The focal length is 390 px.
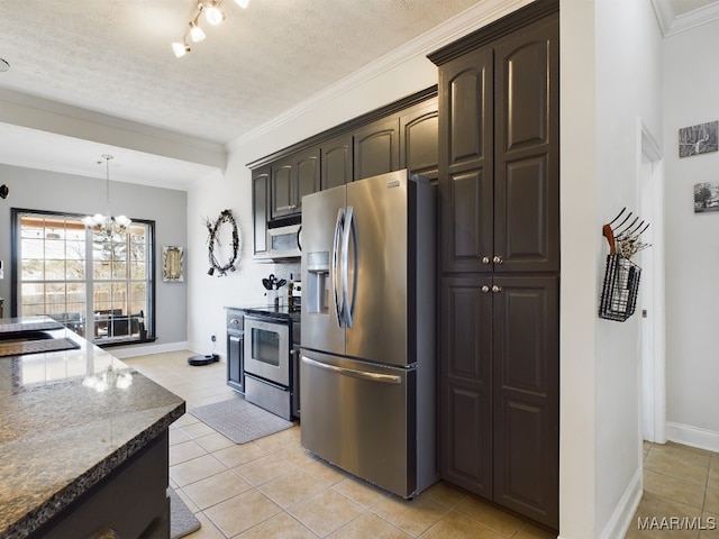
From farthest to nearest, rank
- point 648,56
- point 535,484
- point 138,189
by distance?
point 138,189
point 648,56
point 535,484

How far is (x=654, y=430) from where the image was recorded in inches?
116

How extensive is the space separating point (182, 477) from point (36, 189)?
4.97 m

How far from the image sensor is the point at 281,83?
3.66 metres

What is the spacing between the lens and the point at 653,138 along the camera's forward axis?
8.66 feet

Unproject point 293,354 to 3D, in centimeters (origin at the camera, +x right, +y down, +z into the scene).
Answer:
(-56, 73, 333)

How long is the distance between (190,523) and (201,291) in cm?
461

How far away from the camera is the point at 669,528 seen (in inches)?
77.4

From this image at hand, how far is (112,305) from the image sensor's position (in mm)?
6043

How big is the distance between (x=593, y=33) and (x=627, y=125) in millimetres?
634

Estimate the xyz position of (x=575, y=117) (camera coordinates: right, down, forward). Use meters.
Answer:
(0.97, -0.69, 1.75)

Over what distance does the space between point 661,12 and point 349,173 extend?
97.1 inches

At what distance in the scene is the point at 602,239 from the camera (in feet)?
5.82

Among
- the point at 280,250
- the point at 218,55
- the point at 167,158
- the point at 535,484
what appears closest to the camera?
the point at 535,484

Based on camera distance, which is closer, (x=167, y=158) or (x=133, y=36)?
(x=133, y=36)

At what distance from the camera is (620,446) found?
2.00 meters

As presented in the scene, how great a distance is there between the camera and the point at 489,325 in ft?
6.80

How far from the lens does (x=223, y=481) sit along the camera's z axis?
8.01 ft

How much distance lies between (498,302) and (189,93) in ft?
11.8

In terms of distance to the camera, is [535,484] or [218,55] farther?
[218,55]

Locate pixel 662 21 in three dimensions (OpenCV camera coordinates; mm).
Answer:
(2199, -1799, 2822)

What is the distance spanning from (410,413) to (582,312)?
40.6 inches

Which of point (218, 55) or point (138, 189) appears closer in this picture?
point (218, 55)
